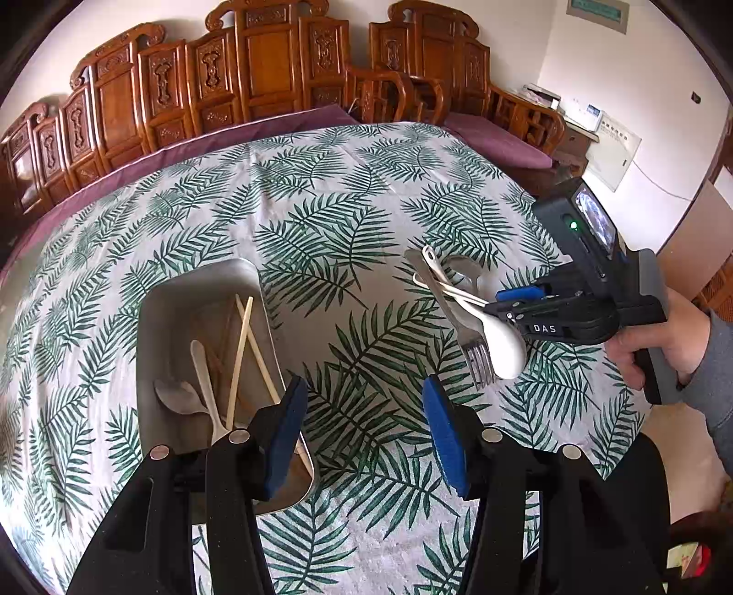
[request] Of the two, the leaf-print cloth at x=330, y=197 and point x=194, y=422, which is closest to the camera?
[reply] The leaf-print cloth at x=330, y=197 and point x=194, y=422 differ in depth, and the closer of them is point x=194, y=422.
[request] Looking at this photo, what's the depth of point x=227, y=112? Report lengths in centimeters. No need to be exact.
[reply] Point x=227, y=112 lies at roughly 86 centimeters from the camera.
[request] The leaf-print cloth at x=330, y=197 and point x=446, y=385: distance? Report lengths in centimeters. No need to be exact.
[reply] The leaf-print cloth at x=330, y=197 and point x=446, y=385 sit about 30 centimeters from each other.
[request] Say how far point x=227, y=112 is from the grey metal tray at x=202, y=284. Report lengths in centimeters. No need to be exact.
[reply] The direct distance between point x=227, y=112 and the grey metal tray at x=202, y=284 works out to 111 centimeters.
